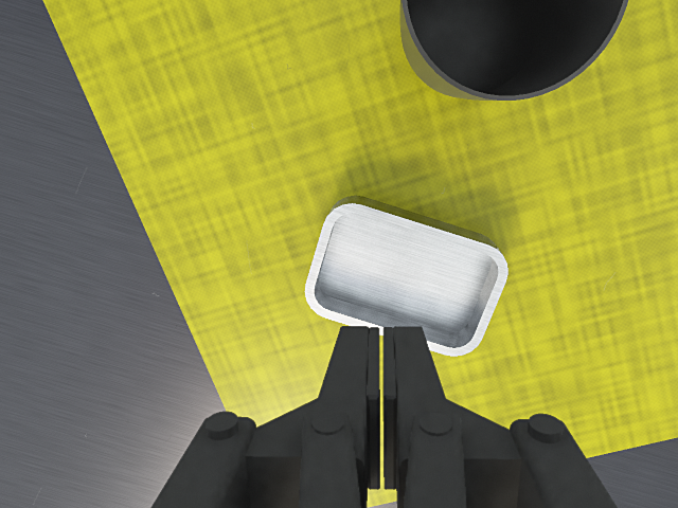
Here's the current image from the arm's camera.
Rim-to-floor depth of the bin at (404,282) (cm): 1.8 cm
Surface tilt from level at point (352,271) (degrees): 0 degrees
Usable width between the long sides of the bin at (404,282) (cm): 5.4 cm
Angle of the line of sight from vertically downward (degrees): 17 degrees
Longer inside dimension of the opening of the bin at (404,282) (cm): 8.7 cm
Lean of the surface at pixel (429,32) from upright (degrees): 90 degrees
